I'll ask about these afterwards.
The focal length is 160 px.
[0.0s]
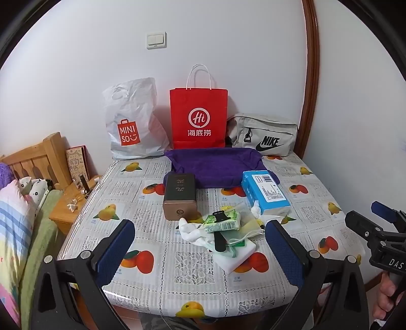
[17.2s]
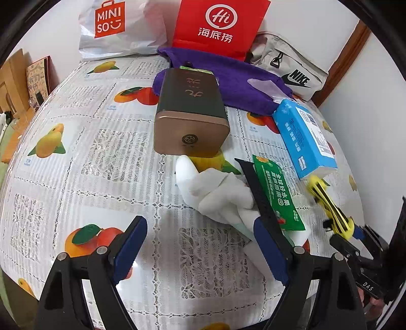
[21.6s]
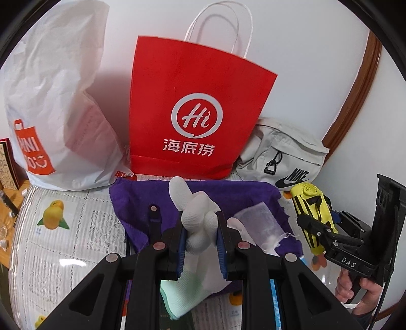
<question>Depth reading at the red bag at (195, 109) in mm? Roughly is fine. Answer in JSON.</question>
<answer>{"value_mm": 233}</answer>
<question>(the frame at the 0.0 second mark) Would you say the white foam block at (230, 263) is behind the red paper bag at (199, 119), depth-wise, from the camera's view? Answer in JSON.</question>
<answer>{"value": false}</answer>
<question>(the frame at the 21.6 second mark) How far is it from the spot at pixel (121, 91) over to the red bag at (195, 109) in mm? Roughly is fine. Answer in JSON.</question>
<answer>{"value_mm": 183}</answer>
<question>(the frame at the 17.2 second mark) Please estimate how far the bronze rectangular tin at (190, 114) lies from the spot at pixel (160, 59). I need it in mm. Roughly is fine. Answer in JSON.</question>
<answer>{"value_mm": 306}</answer>
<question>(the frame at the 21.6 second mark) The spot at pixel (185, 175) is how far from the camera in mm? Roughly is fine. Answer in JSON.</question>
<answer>{"value_mm": 342}</answer>
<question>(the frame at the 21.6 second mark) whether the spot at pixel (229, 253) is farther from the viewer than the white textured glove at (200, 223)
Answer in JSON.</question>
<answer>{"value": false}</answer>
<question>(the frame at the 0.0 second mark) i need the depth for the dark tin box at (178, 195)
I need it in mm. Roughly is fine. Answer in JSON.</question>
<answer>{"value_mm": 370}</answer>
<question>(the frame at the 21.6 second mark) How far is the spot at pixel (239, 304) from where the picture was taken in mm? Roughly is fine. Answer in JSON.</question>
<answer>{"value_mm": 196}</answer>
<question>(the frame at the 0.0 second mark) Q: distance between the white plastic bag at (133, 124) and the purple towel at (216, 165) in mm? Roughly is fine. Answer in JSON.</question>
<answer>{"value_mm": 347}</answer>
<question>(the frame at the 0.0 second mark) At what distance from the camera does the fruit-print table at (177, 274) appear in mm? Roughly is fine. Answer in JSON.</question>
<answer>{"value_mm": 265}</answer>
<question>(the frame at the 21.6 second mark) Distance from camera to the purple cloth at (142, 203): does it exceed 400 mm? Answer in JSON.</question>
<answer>{"value": false}</answer>
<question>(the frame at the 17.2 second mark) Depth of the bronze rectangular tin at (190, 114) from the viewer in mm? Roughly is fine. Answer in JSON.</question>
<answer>{"value_mm": 148}</answer>
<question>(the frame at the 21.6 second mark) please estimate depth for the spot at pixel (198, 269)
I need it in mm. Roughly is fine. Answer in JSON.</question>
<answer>{"value_mm": 127}</answer>
